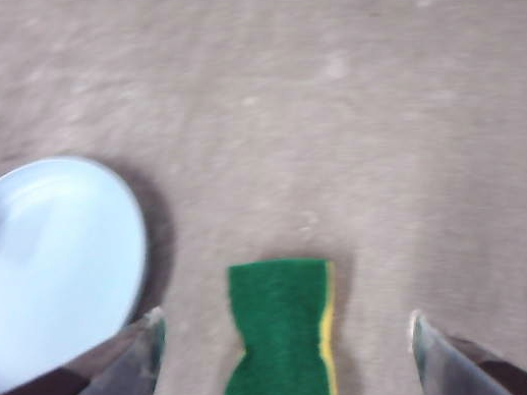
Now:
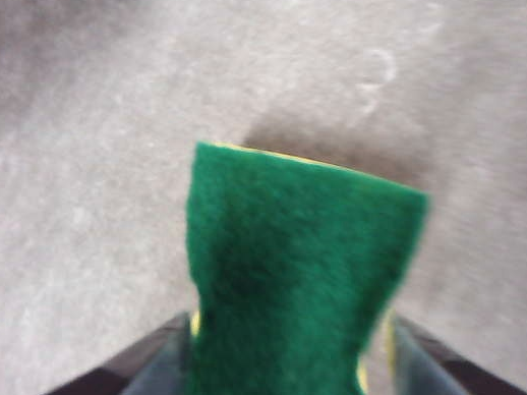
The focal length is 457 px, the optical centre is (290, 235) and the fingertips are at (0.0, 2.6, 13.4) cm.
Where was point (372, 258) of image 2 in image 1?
[309, 293]
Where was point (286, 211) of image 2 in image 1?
[266, 282]
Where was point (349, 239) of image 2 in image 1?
[296, 288]
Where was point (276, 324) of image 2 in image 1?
[275, 336]
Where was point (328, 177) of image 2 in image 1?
[281, 264]
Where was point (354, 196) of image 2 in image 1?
[294, 269]
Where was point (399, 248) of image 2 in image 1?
[320, 284]
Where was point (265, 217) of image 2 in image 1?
[258, 286]
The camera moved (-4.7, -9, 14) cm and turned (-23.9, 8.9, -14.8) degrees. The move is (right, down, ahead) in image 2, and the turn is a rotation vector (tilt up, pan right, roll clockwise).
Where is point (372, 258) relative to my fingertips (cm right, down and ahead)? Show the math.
Match in image 1: (309, 293)
Lens distortion: small
With the camera's turn undone = (309, 293) rotated by (23.9, -8.9, 14.8) degrees = (246, 93)
Parallax in y = 93 - 258 = -165 px
Pixels from centre = 93 - 235 = -142 px
Depth = (focal length * move down - pixels from centre * move ahead) / parallax = (457 * (-9) - (-142) * 14) / (-165) = (-4113 - (-1988)) / (-165) = -2125 / (-165) = 12.9 cm
Right of the camera = (x - centre x) * depth / focal length = (372 - 290) * 12.9 / 457 = 2.3 cm
Down from the camera = (y - centre y) * depth / focal length = (258 - 235) * 12.9 / 457 = 0.6 cm
From the fingertips = (right, down, depth) - fingertips = (2.3, 0.6, 12.9) - (0.0, 2.6, 13.4) = (2.3, -2.0, -0.5) cm
Between the fingers? no
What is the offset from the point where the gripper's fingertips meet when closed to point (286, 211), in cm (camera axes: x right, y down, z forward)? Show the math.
Match in image 1: (266, 282)
Lens distortion: small
With the camera's turn undone = (266, 282) rotated by (23.9, -8.9, 14.8) degrees = (204, 69)
Parallax in y = 69 - 211 = -142 px
Pixels from centre = 69 - 235 = -166 px
Depth = (focal length * move down - pixels from centre * move ahead) / parallax = (457 * (-9) - (-166) * 14) / (-142) = (-4113 - (-2324)) / (-142) = -1789 / (-142) = 12.6 cm
Right of the camera = (x - centre x) * depth / focal length = (286 - 290) * 12.6 / 457 = -0.1 cm
Down from the camera = (y - centre y) * depth / focal length = (211 - 235) * 12.6 / 457 = -0.7 cm
From the fingertips = (right, down, depth) - fingertips = (-0.1, -0.7, 12.6) - (0.0, 2.6, 13.4) = (-0.1, -3.3, -0.8) cm
Between the fingers? no
